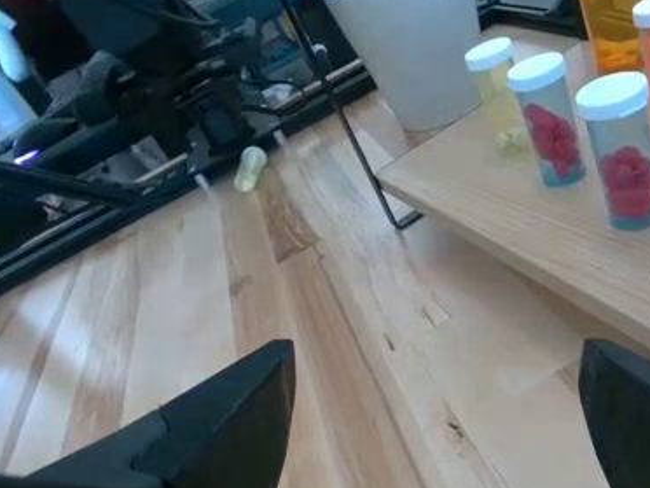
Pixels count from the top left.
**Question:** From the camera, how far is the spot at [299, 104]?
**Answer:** roughly 0.753 metres

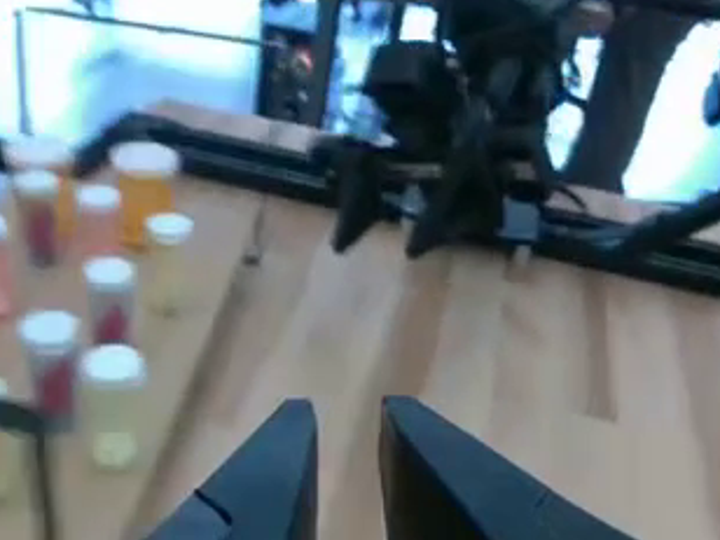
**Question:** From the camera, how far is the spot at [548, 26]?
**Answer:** roughly 0.549 metres

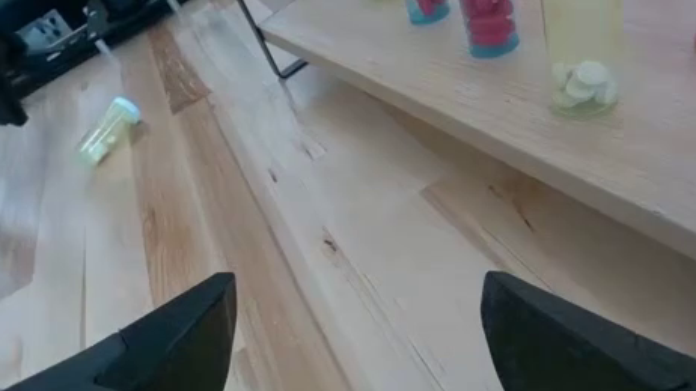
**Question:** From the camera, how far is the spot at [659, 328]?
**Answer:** roughly 0.174 metres

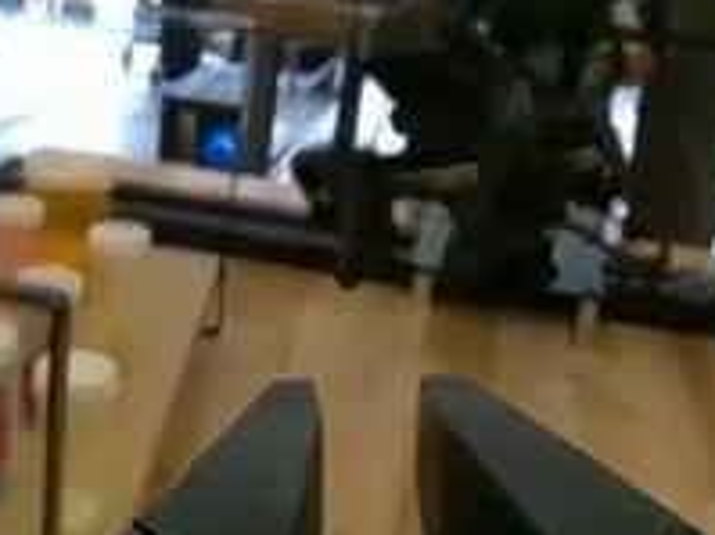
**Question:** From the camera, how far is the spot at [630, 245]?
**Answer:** roughly 0.819 metres

